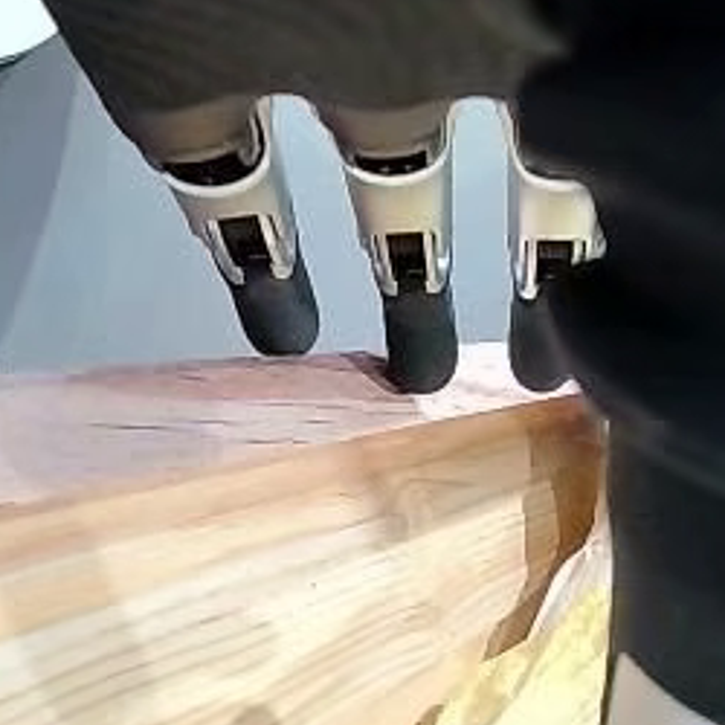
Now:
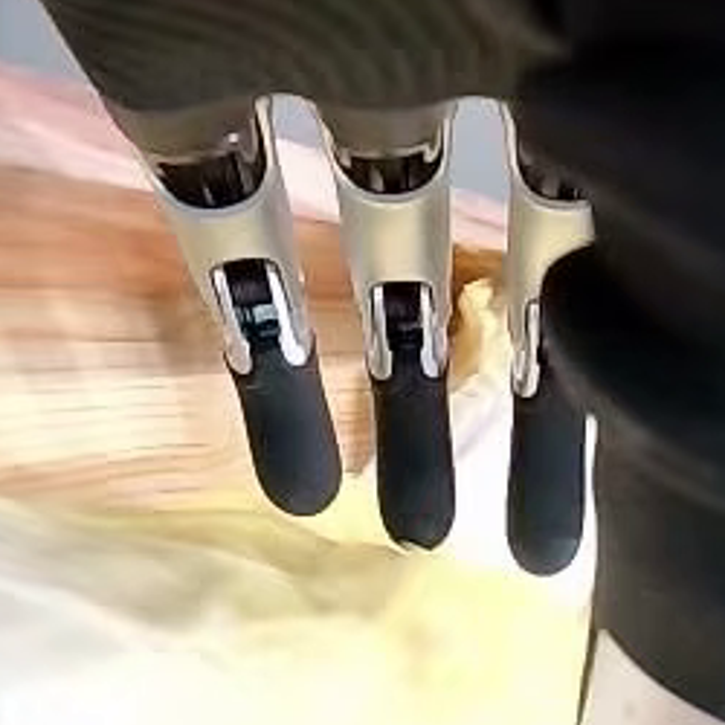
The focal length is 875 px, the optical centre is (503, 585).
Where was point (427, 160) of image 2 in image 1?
on the gripper
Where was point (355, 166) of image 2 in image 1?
on the gripper
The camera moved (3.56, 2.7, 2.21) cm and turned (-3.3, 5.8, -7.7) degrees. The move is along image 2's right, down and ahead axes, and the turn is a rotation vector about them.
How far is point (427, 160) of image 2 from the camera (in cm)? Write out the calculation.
Same point in image 1: it moves with the camera, so can't triangulate
Estimated depth ≈ 13.9 cm
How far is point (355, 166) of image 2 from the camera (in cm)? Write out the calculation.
Same point in image 1: it moves with the camera, so can't triangulate
Estimated depth ≈ 13.9 cm
